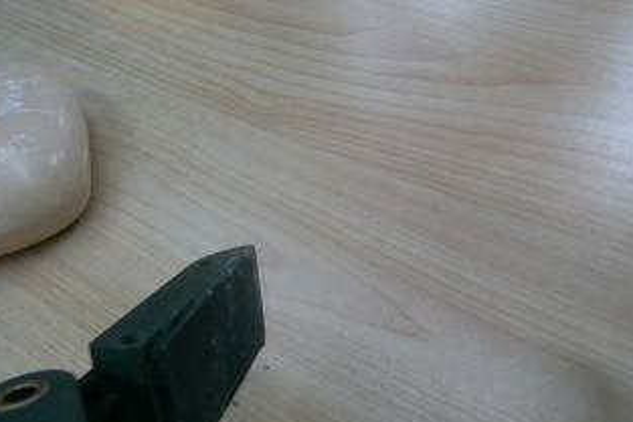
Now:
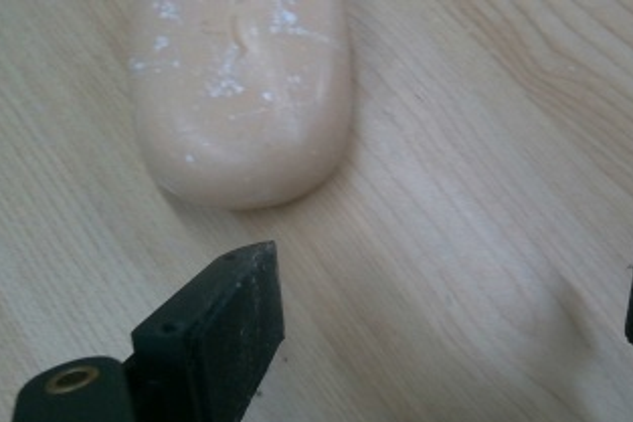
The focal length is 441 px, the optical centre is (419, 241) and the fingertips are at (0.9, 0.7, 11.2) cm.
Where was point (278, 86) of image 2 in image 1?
[3, 143]
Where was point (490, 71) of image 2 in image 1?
[218, 118]
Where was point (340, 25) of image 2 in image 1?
[70, 106]
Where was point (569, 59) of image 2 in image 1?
[277, 96]
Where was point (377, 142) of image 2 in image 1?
[128, 184]
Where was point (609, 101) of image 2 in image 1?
[312, 109]
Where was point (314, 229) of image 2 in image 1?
[81, 260]
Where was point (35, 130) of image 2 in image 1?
out of view
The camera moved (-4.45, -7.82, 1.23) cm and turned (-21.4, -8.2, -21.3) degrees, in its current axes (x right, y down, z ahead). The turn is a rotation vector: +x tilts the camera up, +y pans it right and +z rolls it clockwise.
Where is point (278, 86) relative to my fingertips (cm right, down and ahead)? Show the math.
Match in image 1: (3, 143)
Lens distortion: small
With the camera's turn undone = (3, 143) rotated by (21.4, 8.2, 21.3) degrees = (129, -189)
Shift in y = -189 − 86 = -275 px
Pixels from centre = -189 − 241 = -430 px
Depth = (focal length × move down − pixels from centre × move ahead) ÷ shift = (441 × (-7.82) − (-430) × 1.23) ÷ (-275) = (-3448.62 − (-528.9)) ÷ (-275) = -2919.72 ÷ (-275) = 10.6 cm
Right of the camera = (x − centre x) × depth ÷ focal length = (278 − 419) × 10.6 ÷ 441 = -3.4 cm
Down from the camera = (y − centre y) × depth ÷ focal length = (86 − 241) × 10.6 ÷ 441 = -3.7 cm
From the fingertips = (right, down, depth) − fingertips = (-3.4, -3.7, 10.6) − (0.9, 0.7, 11.2) = (-4.3, -4.4, -0.6) cm
If I closed now, would that point be between the fingertips? no
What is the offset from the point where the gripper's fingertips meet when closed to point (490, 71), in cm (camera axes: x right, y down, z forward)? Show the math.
Match in image 1: (218, 118)
Lens distortion: small
With the camera's turn undone = (218, 118) rotated by (21.4, 8.2, 21.3) degrees = (354, -146)
Shift in y = -146 − 71 = -217 px
Pixels from centre = -146 − 241 = -387 px
Depth = (focal length × move down − pixels from centre × move ahead) ÷ shift = (441 × (-7.82) − (-387) × 1.23) ÷ (-217) = (-3448.62 − (-476.01)) ÷ (-217) = -2972.61 ÷ (-217) = 13.7 cm
Right of the camera = (x − centre x) × depth ÷ focal length = (490 − 419) × 13.7 ÷ 441 = 2.2 cm
Down from the camera = (y − centre y) × depth ÷ focal length = (71 − 241) × 13.7 ÷ 441 = -5.3 cm
From the fingertips = (right, down, depth) − fingertips = (2.2, -5.3, 13.7) − (0.9, 0.7, 11.2) = (1.3, -6.0, 2.5) cm
If I closed now, would that point be between the fingertips? no
